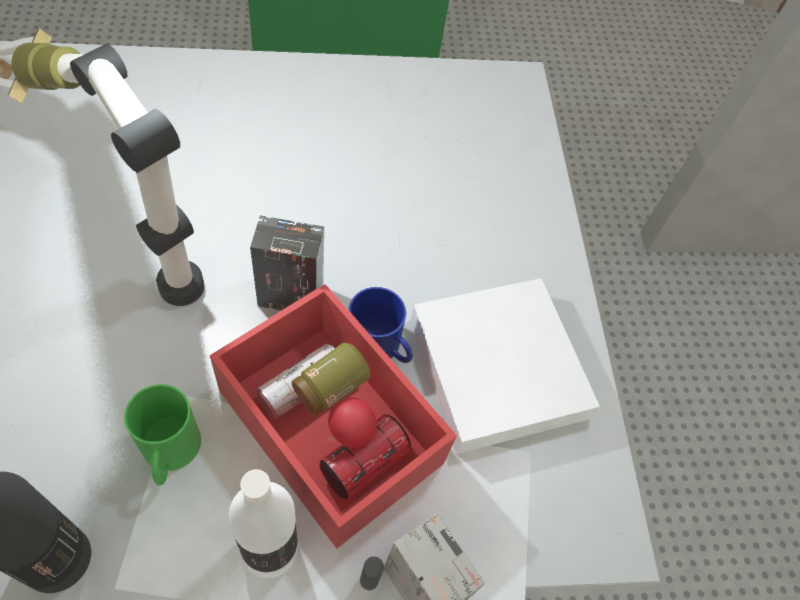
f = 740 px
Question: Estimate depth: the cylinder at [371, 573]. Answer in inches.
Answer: Roughly 36.5 inches

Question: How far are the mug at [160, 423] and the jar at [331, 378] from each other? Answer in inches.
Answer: Roughly 11.2 inches

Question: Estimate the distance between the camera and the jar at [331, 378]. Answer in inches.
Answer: Roughly 39.4 inches

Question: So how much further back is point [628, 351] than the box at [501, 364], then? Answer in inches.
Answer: Roughly 44.3 inches

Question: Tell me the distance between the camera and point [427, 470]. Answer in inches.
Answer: Roughly 41.3 inches

